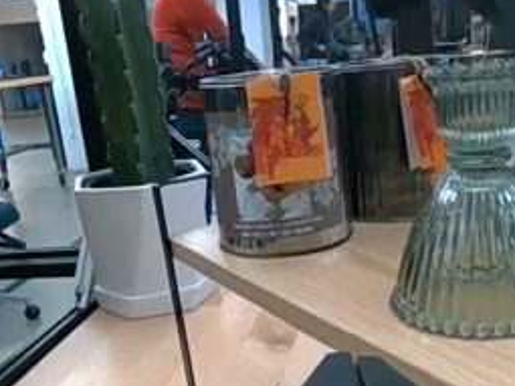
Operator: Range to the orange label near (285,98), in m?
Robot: 0.313
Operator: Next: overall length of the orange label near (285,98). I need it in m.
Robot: 0.051
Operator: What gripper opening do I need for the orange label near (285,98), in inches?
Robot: 1.4
